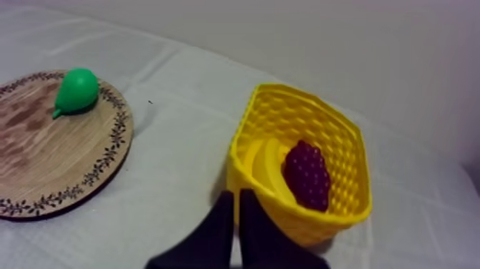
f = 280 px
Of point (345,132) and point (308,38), point (345,132) is lower.
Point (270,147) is 0.021 m above the work surface.
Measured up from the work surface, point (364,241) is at 0.000 m.
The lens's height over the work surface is 0.303 m.
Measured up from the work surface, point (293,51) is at 0.072 m.
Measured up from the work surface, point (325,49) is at 0.107 m.
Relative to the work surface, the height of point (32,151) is 0.000 m.
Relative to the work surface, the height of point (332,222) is 0.096 m.
